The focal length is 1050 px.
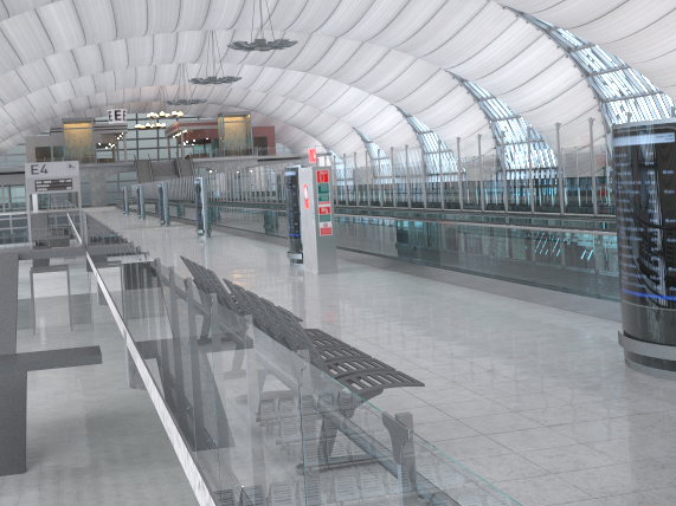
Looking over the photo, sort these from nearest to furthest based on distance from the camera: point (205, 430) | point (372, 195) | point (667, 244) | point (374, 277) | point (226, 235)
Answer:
point (205, 430) < point (667, 244) < point (374, 277) < point (372, 195) < point (226, 235)

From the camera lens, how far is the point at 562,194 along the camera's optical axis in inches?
586

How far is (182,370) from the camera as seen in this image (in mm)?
6506

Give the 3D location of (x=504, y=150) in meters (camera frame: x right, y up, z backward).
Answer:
(2.67, 1.64, -16.69)

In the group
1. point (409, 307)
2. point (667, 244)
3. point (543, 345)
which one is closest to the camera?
point (667, 244)

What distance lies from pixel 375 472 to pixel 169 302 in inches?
186

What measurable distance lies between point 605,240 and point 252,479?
733 centimetres

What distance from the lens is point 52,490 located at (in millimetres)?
23977

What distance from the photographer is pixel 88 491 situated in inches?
933

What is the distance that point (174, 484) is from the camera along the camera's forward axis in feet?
78.1

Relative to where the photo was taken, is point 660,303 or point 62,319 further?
point 62,319

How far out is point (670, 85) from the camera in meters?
55.6

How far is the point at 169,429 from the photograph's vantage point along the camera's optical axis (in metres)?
7.81

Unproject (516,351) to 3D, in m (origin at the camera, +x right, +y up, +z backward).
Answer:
(1.55, -0.85, -9.14)

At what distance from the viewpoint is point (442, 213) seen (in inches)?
744

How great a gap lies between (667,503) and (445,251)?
34.5 feet

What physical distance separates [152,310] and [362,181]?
1644 centimetres

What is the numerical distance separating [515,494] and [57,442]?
24999 mm

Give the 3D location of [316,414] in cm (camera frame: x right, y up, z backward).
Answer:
(-6, -46, -302)

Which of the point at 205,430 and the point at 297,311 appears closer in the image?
the point at 205,430

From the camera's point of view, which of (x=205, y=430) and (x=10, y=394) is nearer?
(x=205, y=430)

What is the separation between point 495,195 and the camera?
17218 mm

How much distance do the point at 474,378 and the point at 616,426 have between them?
182cm
